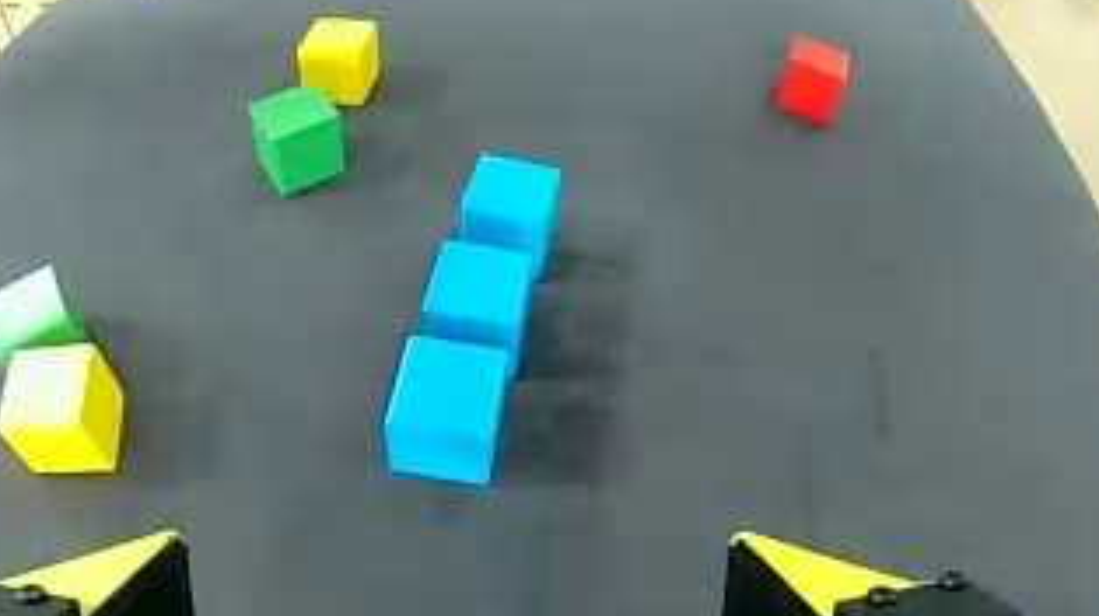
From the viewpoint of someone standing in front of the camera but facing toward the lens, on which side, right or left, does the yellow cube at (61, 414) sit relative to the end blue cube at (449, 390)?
Right
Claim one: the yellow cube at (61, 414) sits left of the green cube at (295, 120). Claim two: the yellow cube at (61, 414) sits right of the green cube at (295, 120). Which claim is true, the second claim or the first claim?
The first claim
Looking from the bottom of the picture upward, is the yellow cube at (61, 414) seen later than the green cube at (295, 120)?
No
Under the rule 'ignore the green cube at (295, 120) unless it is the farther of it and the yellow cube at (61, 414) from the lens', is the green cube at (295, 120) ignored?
No
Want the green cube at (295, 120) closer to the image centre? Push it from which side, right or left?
Left
